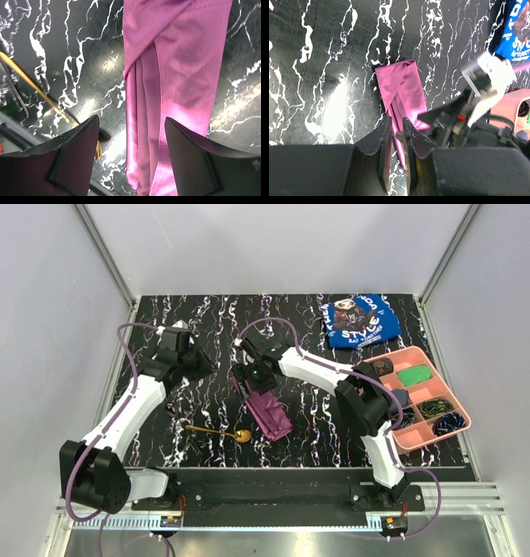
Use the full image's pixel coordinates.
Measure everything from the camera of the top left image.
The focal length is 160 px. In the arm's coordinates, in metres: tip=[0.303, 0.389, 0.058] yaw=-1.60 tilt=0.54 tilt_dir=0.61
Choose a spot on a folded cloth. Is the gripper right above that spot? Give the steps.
Folded cloth: at (175, 61)
Going straight down, the gripper lands at: (140, 106)
Gap right in the image ~ 0.034 m
Gap up in the image ~ 0.051 m
Image right, in the arm's axes = (cos(yaw), sin(yaw)) = (cos(-1.60), sin(-1.60)) = (-0.029, -1.000)
Image up, in the arm's axes = (-sin(yaw), cos(yaw)) = (1.000, -0.029)
Move = gap right * image right + gap up * image up = 0.034 * (-0.029, -1.000) + 0.051 * (1.000, -0.029) = (0.050, -0.035) m
Goal = tip + move = (0.303, 0.389) + (0.050, -0.035) = (0.353, 0.354) m
Length of the move = sqrt(0.050**2 + (-0.035)**2) = 0.061 m
Lined up (within 0.02 m)? 0.061 >= 0.02, so no
